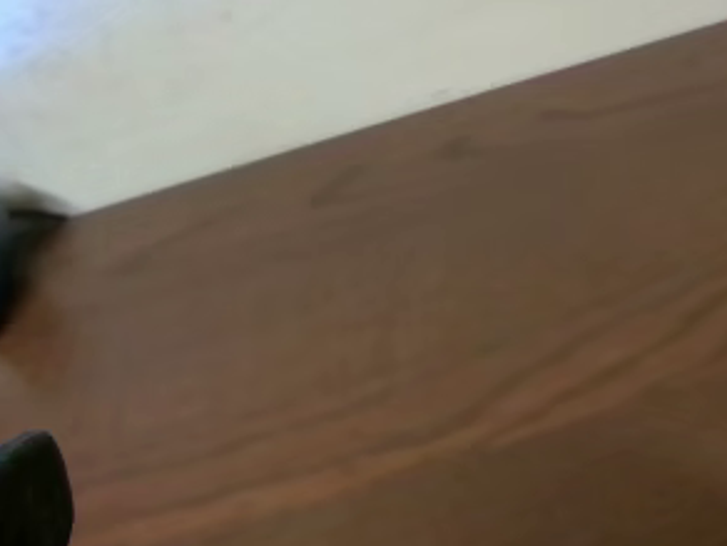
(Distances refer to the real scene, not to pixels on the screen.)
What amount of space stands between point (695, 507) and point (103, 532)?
0.23 m

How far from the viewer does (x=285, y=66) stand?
0.57 metres

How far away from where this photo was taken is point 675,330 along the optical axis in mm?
334

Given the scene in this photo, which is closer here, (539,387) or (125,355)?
(539,387)

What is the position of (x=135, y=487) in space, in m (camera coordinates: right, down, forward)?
(-0.095, 0.090, 0.364)

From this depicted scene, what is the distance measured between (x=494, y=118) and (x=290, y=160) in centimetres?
15.1

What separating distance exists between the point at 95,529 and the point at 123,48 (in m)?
0.33

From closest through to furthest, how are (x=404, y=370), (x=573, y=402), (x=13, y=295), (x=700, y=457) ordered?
(x=700, y=457) < (x=573, y=402) < (x=404, y=370) < (x=13, y=295)

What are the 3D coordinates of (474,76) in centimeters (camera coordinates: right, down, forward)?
(8.4, -14.7, 58.9)

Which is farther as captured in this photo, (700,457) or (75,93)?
(75,93)

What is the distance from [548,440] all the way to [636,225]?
0.477 feet

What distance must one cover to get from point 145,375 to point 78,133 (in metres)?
0.24

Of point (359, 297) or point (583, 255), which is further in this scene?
point (359, 297)

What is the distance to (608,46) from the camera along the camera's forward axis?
58.5 cm

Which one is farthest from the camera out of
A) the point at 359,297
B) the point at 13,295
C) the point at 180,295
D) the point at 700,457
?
the point at 13,295

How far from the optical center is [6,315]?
20.69 inches

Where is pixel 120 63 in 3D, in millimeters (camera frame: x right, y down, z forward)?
(-163, -143, 564)

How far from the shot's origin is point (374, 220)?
1.595 feet

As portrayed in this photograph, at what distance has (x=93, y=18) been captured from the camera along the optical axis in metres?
0.55

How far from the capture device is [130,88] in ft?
1.88

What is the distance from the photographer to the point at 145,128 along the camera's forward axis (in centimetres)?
59.0

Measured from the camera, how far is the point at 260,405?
0.38 m

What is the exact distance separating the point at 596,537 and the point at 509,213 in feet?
0.71
